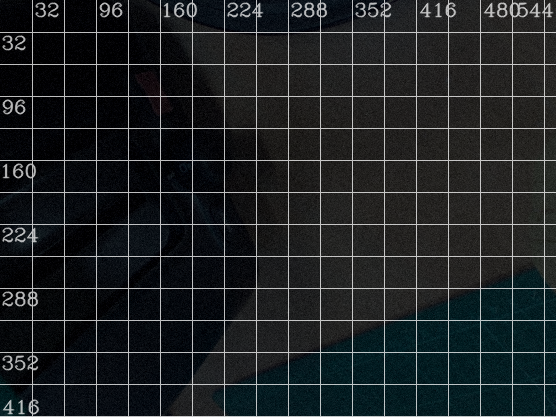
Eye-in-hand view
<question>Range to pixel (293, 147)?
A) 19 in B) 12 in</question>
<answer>B) 12 in</answer>
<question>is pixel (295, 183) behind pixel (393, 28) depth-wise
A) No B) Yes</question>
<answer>B) Yes</answer>
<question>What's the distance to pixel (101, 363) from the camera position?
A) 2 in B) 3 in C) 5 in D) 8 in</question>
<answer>D) 8 in</answer>
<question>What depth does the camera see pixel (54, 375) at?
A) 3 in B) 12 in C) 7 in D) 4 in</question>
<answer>C) 7 in</answer>
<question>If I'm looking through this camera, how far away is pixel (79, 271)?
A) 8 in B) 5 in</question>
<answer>A) 8 in</answer>
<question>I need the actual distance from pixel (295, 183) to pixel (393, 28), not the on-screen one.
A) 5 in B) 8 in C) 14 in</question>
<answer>A) 5 in</answer>
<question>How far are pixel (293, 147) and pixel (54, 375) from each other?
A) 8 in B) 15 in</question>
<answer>A) 8 in</answer>
